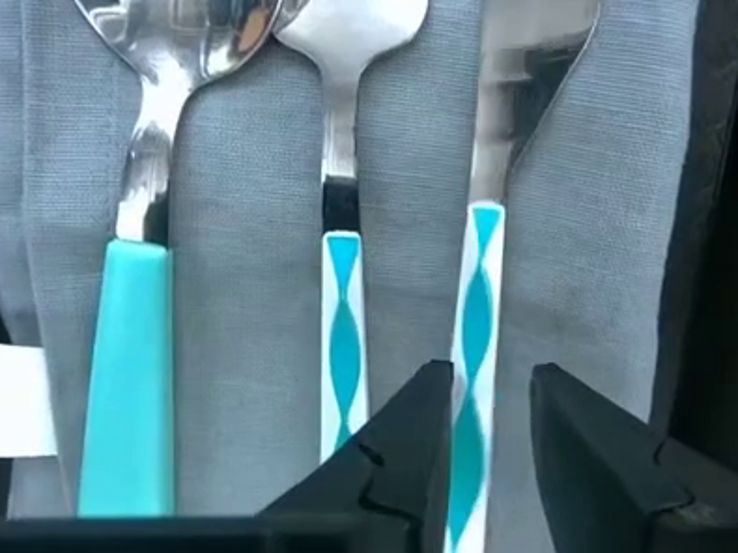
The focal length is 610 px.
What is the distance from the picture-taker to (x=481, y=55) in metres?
0.110

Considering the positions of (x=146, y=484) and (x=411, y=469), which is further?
(x=146, y=484)

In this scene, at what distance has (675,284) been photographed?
11.6 centimetres

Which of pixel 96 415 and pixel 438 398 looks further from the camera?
pixel 96 415

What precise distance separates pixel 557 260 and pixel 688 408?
0.045 meters

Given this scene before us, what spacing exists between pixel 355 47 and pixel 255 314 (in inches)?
2.21

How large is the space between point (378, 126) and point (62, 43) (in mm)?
58

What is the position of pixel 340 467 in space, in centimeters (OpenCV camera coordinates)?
(-0.3, 2.1, 6.8)

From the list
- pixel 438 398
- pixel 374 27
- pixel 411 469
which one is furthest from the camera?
pixel 374 27

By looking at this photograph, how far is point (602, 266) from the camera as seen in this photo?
0.116 m

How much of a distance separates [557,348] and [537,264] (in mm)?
18

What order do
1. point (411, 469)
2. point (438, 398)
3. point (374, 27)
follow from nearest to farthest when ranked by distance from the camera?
point (411, 469)
point (438, 398)
point (374, 27)

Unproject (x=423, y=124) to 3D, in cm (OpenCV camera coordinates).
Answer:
(1.0, -2.8, 11.4)

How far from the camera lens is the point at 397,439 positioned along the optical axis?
0.074 metres

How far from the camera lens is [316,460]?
13.3 centimetres

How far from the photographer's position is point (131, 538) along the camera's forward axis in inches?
1.39

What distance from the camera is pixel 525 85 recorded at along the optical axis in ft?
0.359

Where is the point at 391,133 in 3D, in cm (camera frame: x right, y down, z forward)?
(0.5, -2.7, 11.5)

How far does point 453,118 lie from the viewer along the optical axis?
11.3 centimetres

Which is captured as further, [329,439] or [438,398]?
[329,439]

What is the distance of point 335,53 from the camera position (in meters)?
0.111
